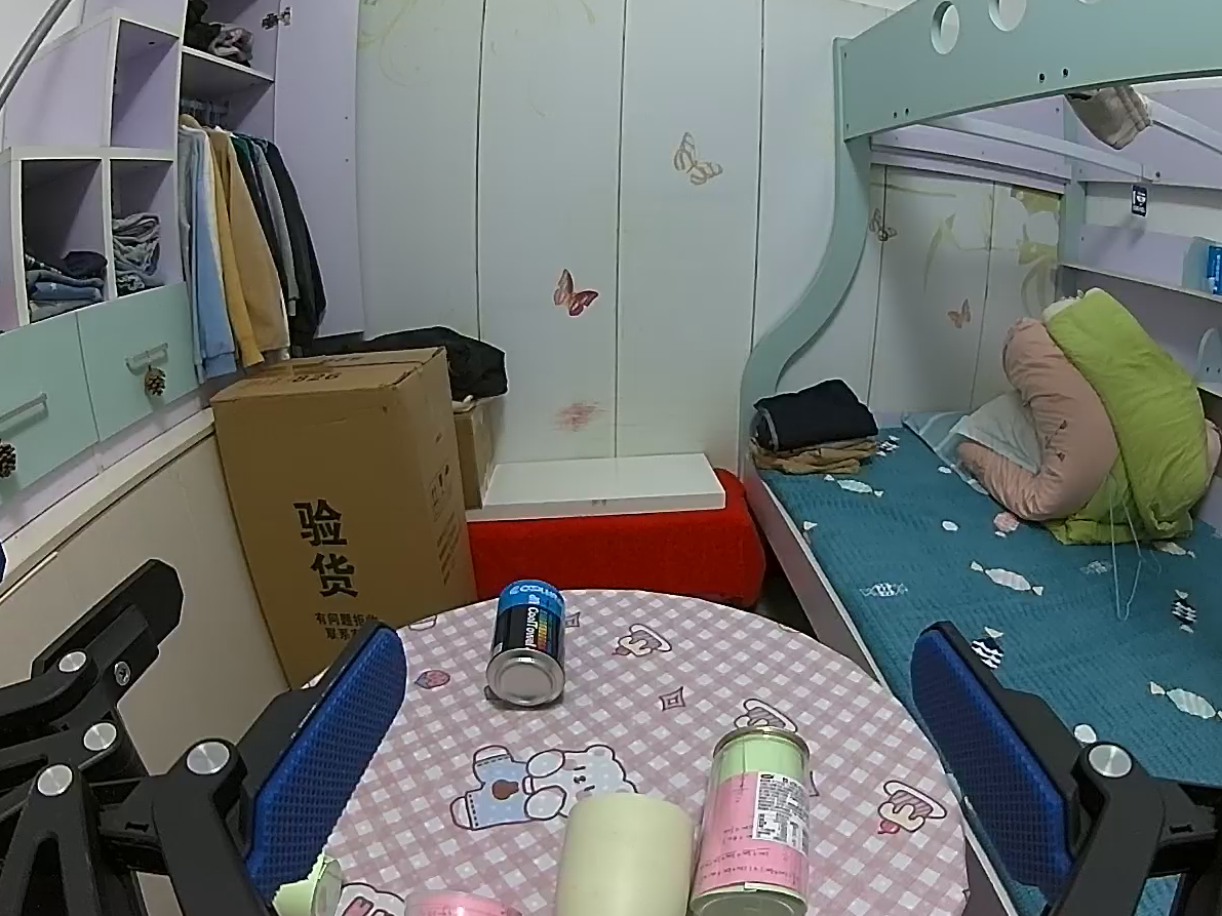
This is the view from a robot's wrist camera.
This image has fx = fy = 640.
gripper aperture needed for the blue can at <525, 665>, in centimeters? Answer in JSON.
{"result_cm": 5.8}

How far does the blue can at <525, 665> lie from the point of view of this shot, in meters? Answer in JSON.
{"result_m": 0.478}

